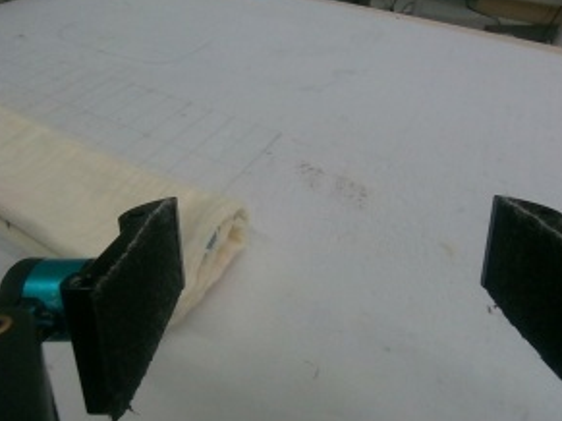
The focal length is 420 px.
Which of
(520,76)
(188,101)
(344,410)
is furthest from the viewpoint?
(520,76)

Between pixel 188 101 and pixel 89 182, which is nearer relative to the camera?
pixel 89 182

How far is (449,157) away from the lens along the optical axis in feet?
0.904

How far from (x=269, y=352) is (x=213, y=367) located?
0.93 inches

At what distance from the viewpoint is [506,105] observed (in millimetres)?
325

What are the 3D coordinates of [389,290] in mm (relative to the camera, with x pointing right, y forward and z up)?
(52, 199, -38)

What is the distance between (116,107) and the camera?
0.311m

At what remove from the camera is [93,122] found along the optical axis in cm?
29.5

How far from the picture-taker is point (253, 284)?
0.658 feet

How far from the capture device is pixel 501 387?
0.167 metres

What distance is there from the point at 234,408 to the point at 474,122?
0.847 ft

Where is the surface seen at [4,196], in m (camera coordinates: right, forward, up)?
(-0.135, 0.206, 0.007)

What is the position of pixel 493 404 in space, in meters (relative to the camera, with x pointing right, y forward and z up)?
(0.083, 0.162, -0.076)

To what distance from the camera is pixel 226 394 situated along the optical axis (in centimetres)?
16.4

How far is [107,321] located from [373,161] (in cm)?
22.6

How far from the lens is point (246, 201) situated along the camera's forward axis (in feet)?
0.790

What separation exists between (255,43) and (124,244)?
0.358 meters

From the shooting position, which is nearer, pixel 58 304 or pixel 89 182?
pixel 58 304

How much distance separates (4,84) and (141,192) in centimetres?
20.7

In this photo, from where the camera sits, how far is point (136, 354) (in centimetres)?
7.8

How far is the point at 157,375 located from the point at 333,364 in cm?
7.1

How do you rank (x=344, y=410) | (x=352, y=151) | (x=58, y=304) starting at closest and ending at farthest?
(x=58, y=304) → (x=344, y=410) → (x=352, y=151)
